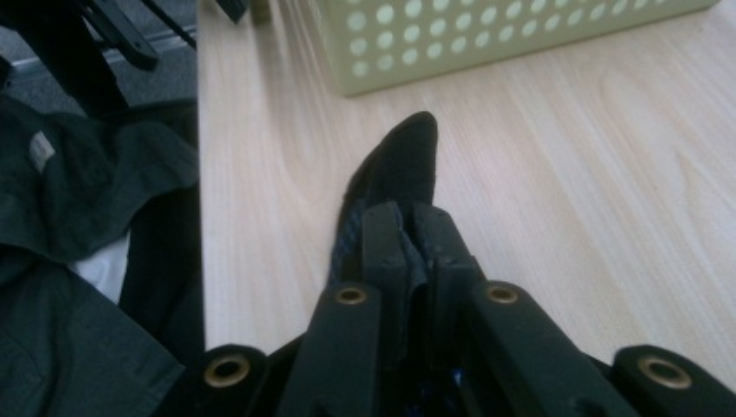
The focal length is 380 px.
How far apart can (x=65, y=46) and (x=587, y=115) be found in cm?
54.1

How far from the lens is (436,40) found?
21.2 cm

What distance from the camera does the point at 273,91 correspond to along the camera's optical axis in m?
0.243

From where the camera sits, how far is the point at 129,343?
254 millimetres

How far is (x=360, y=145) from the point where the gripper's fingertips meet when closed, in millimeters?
115

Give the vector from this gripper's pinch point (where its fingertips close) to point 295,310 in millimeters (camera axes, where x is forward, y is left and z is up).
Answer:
(64, 42, -41)

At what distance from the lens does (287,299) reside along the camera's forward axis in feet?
0.588

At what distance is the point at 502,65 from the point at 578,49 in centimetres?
5.2

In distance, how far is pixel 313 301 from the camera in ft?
0.585

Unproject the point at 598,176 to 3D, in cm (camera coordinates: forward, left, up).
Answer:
(20.0, -12.3, 1.7)

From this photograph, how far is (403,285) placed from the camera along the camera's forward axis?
0.076 m

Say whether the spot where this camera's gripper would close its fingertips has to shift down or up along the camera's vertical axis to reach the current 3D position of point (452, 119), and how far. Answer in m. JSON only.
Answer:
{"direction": "up", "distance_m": 0.059}

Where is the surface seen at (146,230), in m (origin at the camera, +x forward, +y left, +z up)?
(0.303, 0.178, -0.018)

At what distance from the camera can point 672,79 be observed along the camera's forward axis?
0.748 ft

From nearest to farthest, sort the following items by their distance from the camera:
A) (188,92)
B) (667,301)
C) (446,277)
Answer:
(446,277)
(667,301)
(188,92)

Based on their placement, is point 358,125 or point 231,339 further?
point 358,125

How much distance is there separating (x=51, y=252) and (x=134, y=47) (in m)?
0.163

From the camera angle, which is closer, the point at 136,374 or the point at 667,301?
the point at 667,301

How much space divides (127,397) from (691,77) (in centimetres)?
40.3

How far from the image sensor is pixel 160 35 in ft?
4.134

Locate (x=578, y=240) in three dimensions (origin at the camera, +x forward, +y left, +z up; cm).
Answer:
(18.5, -10.4, -1.6)

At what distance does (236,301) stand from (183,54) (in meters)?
1.275

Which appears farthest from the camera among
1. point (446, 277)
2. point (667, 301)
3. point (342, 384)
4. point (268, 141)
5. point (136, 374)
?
point (136, 374)

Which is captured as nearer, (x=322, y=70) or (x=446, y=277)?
(x=446, y=277)

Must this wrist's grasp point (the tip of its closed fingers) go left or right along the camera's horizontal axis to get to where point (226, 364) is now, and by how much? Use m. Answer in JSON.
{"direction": "left", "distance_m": 0.031}

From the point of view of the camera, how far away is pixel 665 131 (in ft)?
0.692

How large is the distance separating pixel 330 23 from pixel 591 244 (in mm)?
167
